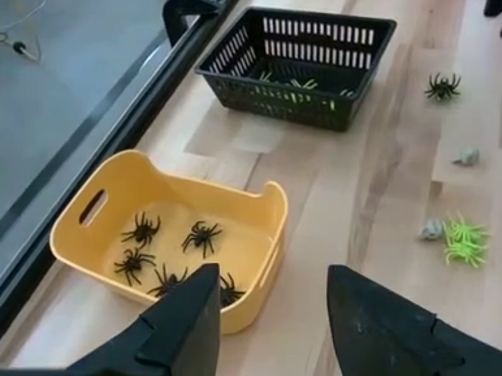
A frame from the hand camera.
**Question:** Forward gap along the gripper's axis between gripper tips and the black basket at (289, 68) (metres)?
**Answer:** 0.369 m

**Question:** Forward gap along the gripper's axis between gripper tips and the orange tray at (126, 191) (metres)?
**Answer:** 0.231 m

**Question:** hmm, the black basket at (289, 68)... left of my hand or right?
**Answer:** right

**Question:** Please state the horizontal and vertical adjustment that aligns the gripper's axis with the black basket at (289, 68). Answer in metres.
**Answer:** 0.044 m to the right / 0.044 m up

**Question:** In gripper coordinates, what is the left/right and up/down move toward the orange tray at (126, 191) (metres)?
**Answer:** 0.100 m to the left / 0.048 m down

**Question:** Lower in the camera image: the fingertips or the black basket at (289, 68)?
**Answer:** the fingertips

